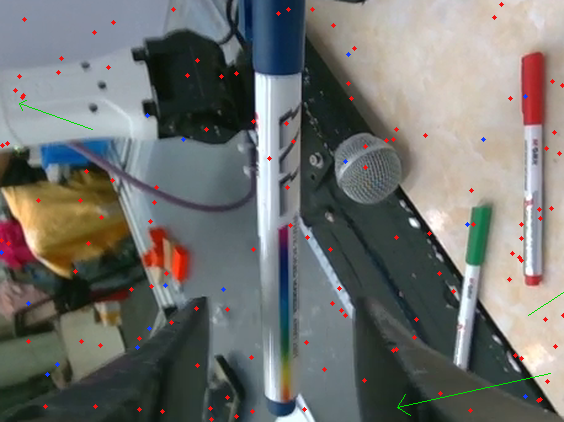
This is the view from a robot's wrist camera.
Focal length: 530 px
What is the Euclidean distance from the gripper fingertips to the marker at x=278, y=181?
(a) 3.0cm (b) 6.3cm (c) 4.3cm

c

